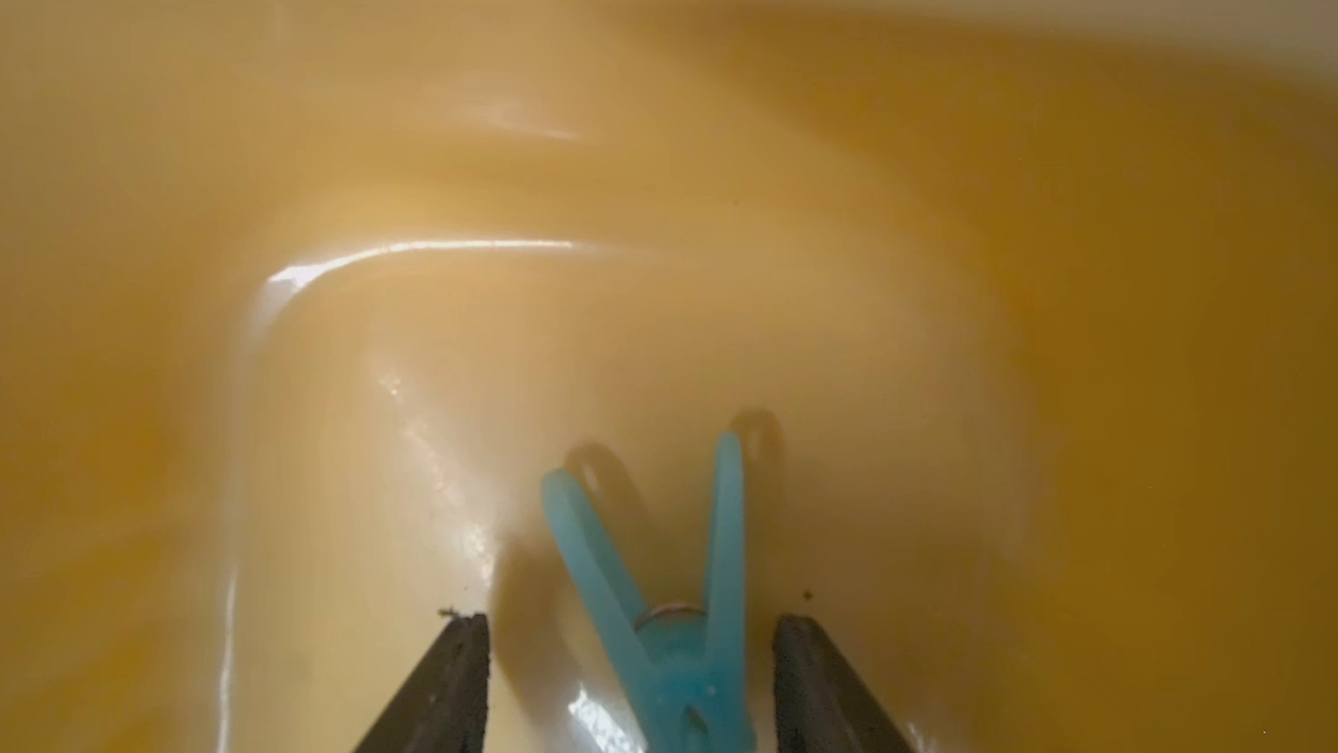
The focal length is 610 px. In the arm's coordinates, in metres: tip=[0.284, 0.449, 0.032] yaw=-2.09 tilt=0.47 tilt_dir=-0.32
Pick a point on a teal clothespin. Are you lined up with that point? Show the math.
Teal clothespin: pixel (680, 660)
Spot straight below the gripper: (634, 638)
Error right in the image ≈ 0.008 m
Error up in the image ≈ -0.002 m
Image right, in the arm's axes = (cos(yaw), sin(yaw)) = (cos(-2.09), sin(-2.09)) = (-0.496, -0.868)
Image up, in the arm's axes = (-sin(yaw), cos(yaw)) = (0.868, -0.496)
Move = error right × image right + error up × image up = 0.008 × (-0.496, -0.868) + (-0.002) × (0.868, -0.496) = (-0.006, -0.006) m
Goal = tip + move = (0.284, 0.449) + (-0.006, -0.006) = (0.278, 0.443) m
Length of the move = √((-0.006)² + (-0.006)²) = 0.008 m
Lined up (within 0.02 m)? 0.008 < 0.02, so yes
